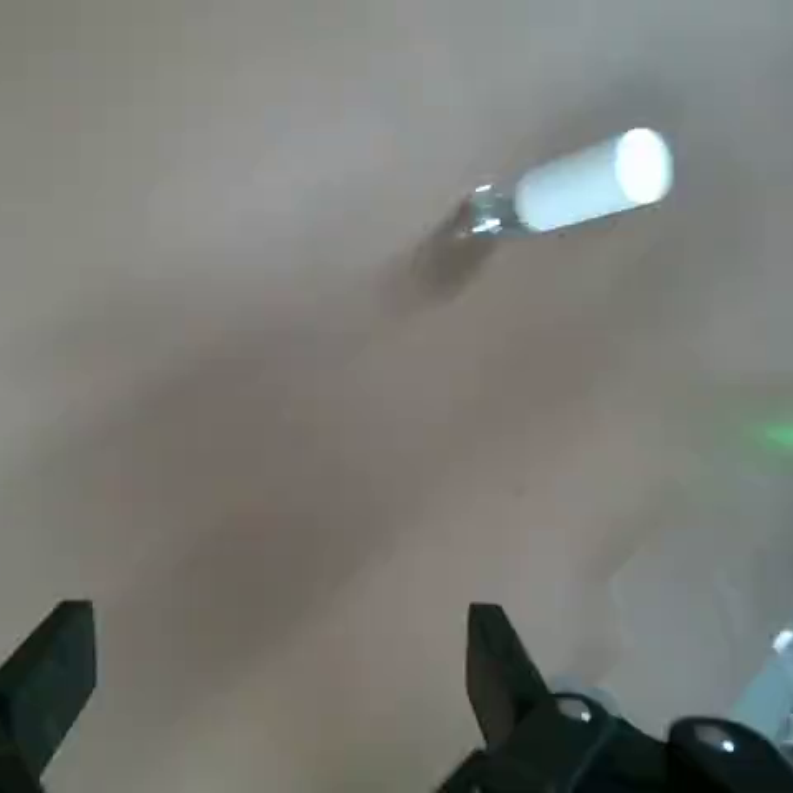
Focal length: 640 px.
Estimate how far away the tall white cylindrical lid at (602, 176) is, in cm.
52.1
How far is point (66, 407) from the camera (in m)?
0.479
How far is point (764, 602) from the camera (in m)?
0.951
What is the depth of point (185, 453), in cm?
52.4
